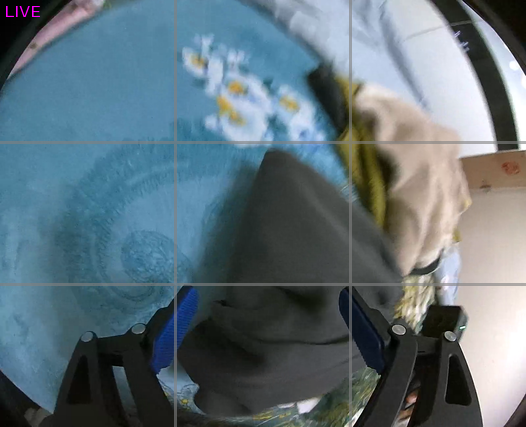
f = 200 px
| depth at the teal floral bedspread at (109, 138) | 12.9 cm. |
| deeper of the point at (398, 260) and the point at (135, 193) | The point at (398, 260). |
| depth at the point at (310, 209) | 15.6 cm. |
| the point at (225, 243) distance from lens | 18.5 cm. |
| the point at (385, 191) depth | 25.3 cm. |
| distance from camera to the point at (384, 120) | 23.7 cm. |
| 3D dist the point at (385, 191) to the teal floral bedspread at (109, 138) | 34.1 cm. |
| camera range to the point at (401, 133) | 24.7 cm. |
